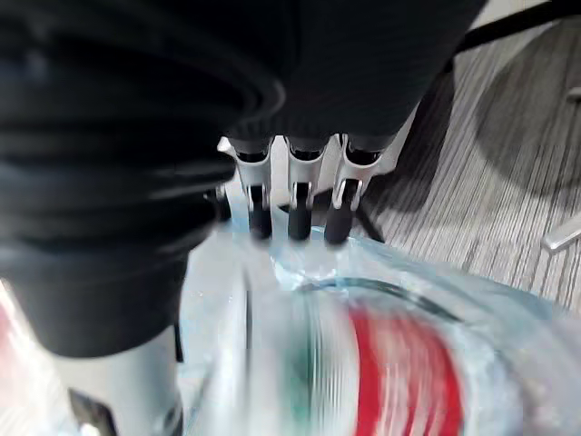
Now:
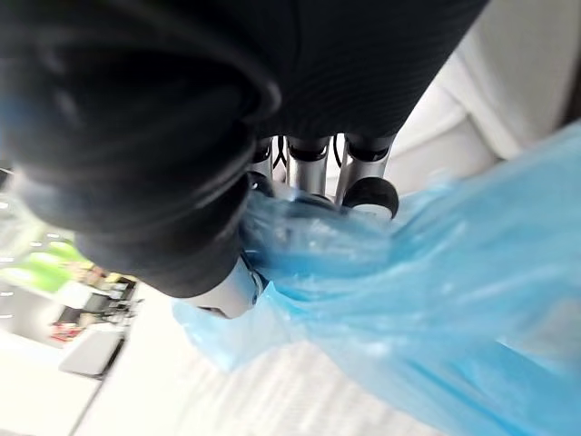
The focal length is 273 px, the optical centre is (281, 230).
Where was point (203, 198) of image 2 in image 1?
on the gripper
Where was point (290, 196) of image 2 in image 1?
moved
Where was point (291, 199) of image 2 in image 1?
moved
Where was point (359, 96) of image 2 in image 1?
on the gripper
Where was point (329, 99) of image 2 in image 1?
on the gripper
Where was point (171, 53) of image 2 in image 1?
on the gripper
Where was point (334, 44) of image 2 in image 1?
on the gripper
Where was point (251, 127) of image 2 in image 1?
on the gripper
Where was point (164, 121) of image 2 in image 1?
on the gripper
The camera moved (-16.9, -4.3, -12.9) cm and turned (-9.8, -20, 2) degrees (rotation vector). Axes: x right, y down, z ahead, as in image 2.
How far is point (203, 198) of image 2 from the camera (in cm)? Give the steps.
In image 1: it moves with the camera, so can't triangulate
Depth by eye ≈ 6.0 cm
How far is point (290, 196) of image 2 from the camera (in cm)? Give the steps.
In image 1: it moved, so can't triangulate
Depth by eye ≈ 11.4 cm
